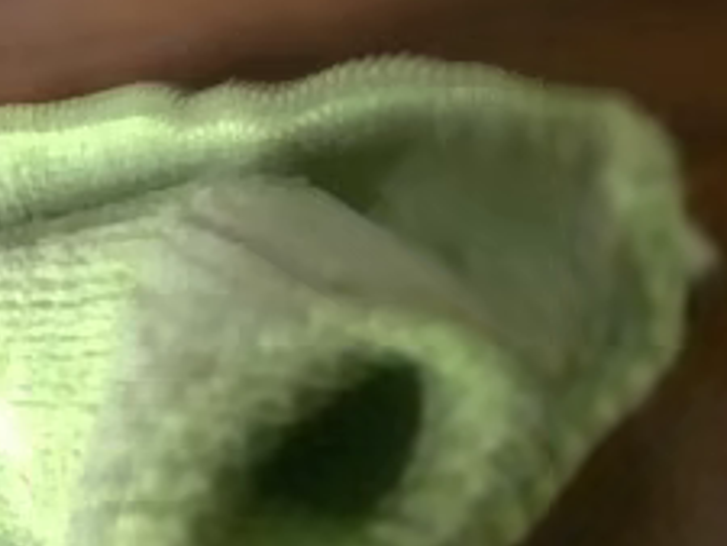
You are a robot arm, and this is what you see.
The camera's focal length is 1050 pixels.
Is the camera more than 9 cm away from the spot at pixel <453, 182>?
Yes.
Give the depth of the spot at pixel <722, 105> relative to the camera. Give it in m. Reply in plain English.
The spot at pixel <722, 105> appears at a camera distance of 0.125 m.
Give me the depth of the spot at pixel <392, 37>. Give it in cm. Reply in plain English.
Seen from the camera, the spot at pixel <392, 37> lies at a depth of 14.6 cm.
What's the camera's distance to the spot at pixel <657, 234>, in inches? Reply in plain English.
The spot at pixel <657, 234> sits 4.9 in from the camera.
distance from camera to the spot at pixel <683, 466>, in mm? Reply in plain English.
From the viewpoint of this photo, the spot at pixel <683, 466> is 127 mm away.
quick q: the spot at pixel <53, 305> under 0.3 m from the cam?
Yes.
